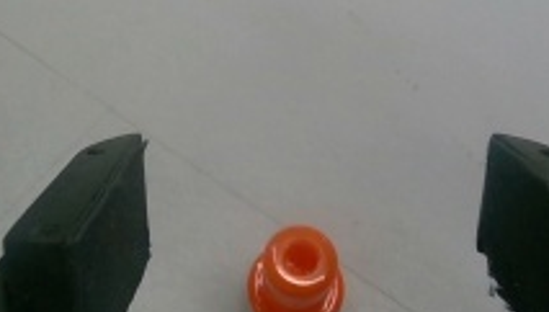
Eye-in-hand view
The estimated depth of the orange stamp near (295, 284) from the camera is 13 cm.
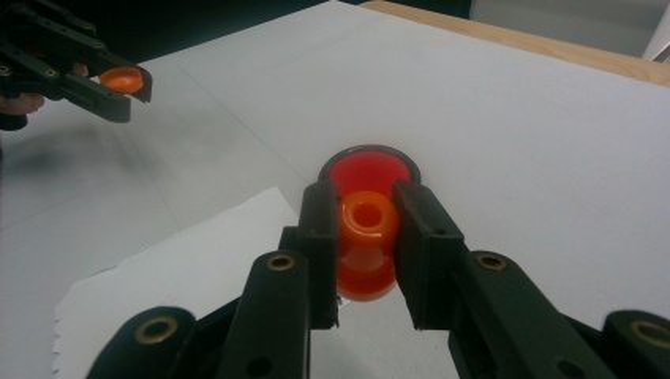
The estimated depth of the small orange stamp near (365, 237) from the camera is 9 cm.
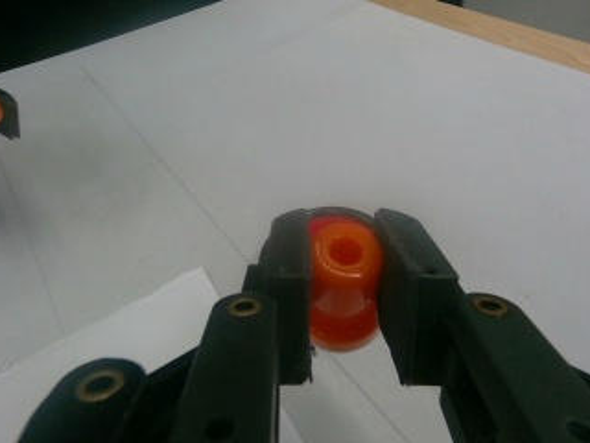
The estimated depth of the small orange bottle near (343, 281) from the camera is 9 cm.
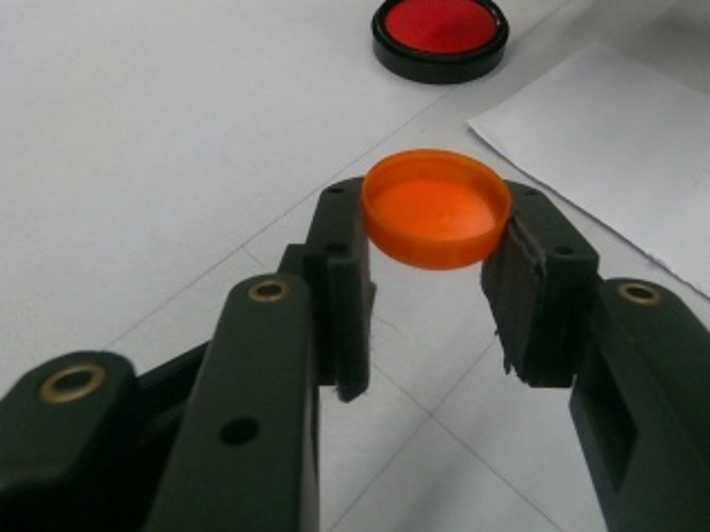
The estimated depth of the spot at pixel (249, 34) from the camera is 26 cm.
